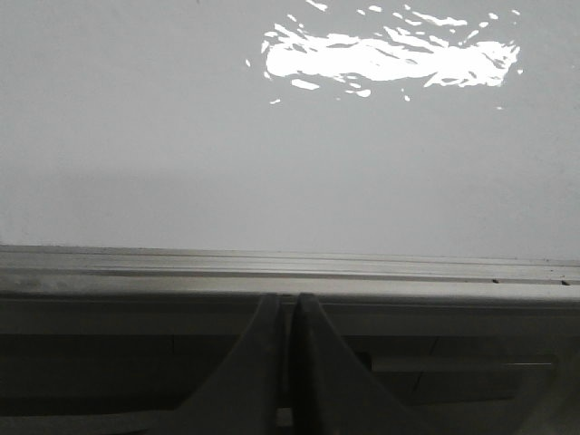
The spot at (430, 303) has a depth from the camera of 18.5 centimeters.
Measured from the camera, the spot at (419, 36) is 21.4 centimeters away.
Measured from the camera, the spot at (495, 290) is 19.2 centimeters away.
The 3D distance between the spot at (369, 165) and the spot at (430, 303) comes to 6.4 centimeters.
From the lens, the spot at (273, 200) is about 19.4 centimeters away.
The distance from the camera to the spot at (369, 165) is 20.1 centimeters.
